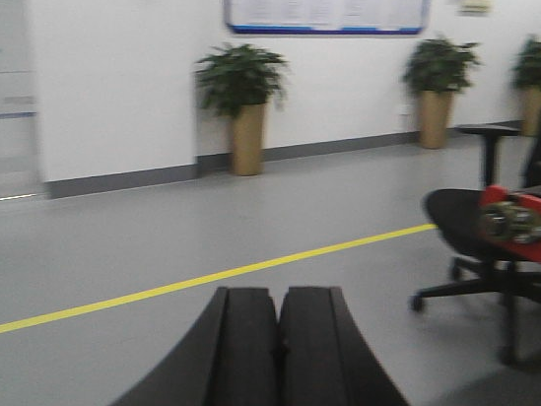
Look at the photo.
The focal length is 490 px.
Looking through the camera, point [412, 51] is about 3.9 m away.
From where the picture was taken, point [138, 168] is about 3.4 m away.
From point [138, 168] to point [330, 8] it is 1.8 m.
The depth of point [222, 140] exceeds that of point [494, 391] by 2.0 m.
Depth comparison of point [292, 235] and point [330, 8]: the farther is point [330, 8].
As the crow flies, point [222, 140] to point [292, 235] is 1.2 m.
